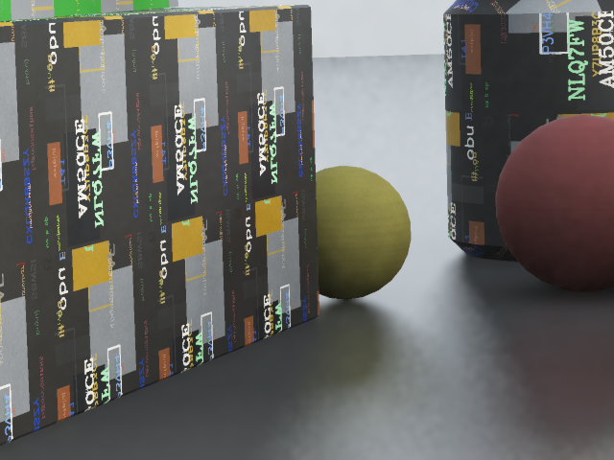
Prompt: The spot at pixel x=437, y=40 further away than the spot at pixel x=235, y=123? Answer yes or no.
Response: Yes

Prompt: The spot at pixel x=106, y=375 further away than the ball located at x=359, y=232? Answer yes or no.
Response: No

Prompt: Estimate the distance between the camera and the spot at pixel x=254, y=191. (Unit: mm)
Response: 677 millimeters

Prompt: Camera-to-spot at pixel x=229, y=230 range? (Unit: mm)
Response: 661 millimeters

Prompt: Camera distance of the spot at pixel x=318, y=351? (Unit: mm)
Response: 662 millimeters

